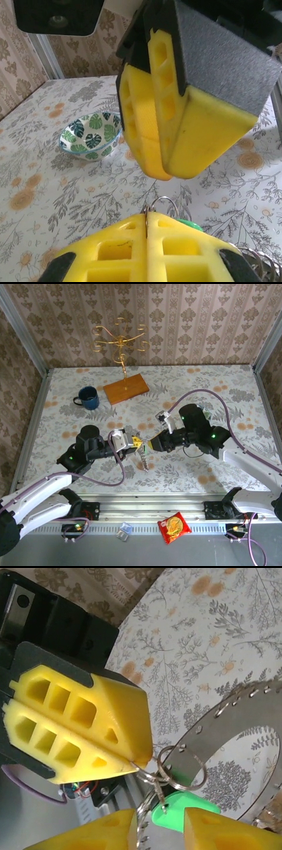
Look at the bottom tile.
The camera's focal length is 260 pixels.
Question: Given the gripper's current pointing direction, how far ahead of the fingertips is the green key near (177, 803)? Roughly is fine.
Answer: ~1 inch

